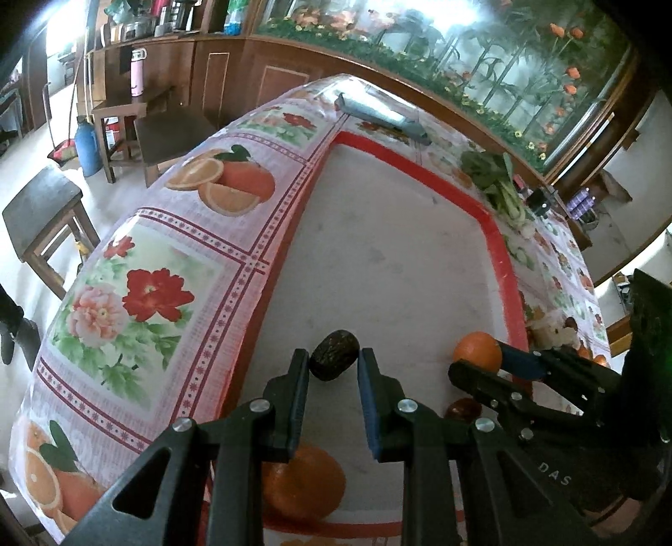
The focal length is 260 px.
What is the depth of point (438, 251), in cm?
22.1
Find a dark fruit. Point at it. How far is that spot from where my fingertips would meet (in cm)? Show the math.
Where the fingertips would meet: at (331, 356), depth ≈ 13.1 cm
Dark fruit: at (335, 355), depth ≈ 11.7 cm
Forward = object depth - fingertip depth = 11.7 - 13.1 = -1.4 cm
Right of the fingertips ≈ 0.2 cm
Down from the fingertips ≈ -0.4 cm
Distance = √(forward² + right² + down²) = √((-1.4)² + 0.2² + (-0.4)²) = 1.5 cm
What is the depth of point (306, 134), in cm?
24.2
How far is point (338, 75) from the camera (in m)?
0.437
